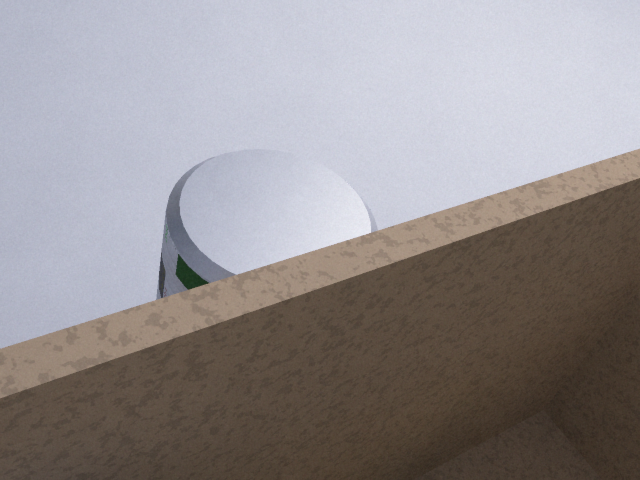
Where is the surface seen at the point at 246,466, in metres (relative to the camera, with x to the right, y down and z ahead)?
(-0.020, 0.062, 0.210)

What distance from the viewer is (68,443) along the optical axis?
0.151 meters

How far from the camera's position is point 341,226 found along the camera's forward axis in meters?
0.264

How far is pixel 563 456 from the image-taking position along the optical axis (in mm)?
349

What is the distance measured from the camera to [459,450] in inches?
13.03

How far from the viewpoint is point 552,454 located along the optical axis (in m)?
0.348

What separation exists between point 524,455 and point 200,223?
0.191m

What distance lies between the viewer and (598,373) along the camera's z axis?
330 mm

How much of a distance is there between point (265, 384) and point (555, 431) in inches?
8.75

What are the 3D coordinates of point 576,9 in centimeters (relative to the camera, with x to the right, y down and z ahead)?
(23.0, -20.6, 68.9)

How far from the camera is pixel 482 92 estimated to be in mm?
556

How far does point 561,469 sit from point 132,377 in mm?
256

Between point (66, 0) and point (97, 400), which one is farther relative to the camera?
point (66, 0)

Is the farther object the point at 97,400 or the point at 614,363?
the point at 614,363

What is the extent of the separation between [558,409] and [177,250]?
0.674ft

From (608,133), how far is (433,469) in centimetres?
32.7

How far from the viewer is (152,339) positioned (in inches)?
5.63

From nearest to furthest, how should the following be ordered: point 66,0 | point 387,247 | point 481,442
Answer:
point 387,247 < point 481,442 < point 66,0

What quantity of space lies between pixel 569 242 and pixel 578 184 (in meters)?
0.022

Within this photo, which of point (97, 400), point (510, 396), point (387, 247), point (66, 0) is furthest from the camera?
point (66, 0)

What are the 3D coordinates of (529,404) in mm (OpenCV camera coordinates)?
(93, 73, 341)

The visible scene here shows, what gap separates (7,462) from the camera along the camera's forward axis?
0.471 feet

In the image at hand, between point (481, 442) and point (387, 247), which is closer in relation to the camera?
point (387, 247)
